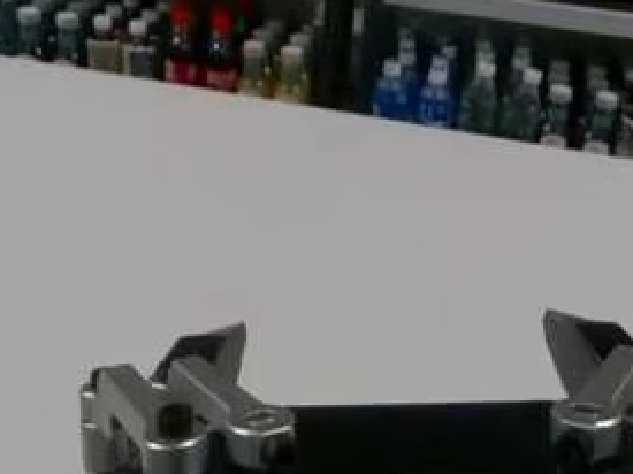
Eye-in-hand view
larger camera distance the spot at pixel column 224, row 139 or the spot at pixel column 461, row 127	The spot at pixel column 461, row 127.
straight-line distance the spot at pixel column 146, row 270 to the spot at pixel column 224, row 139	16.0 centimeters.
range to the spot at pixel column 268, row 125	57.7 centimeters.
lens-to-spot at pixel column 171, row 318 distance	39.4 centimeters.
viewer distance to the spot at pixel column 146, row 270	42.5 centimeters.
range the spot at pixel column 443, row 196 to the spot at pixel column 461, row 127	86.8 centimeters.
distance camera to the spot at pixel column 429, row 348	38.5 centimeters.
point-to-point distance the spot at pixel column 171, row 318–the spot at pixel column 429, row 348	13.0 centimeters.
